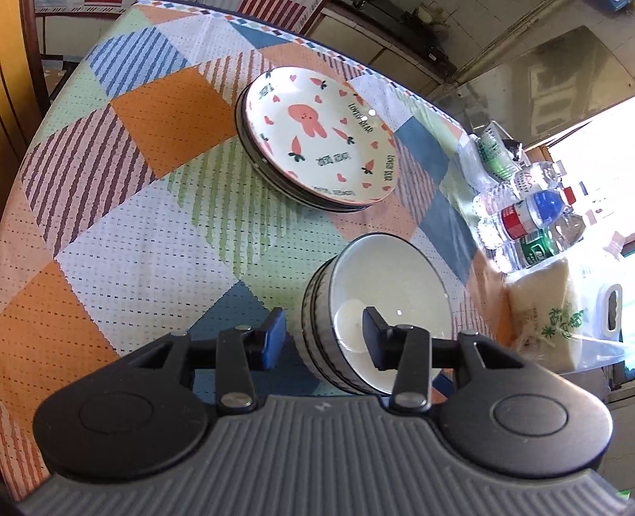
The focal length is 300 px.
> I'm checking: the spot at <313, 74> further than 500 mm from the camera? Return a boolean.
false
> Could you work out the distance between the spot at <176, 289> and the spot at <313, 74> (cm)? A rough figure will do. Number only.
30
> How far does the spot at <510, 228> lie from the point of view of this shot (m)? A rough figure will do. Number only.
0.45
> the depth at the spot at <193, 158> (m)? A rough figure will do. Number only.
0.27
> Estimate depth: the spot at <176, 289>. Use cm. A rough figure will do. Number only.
22
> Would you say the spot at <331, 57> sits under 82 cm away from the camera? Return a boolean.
true
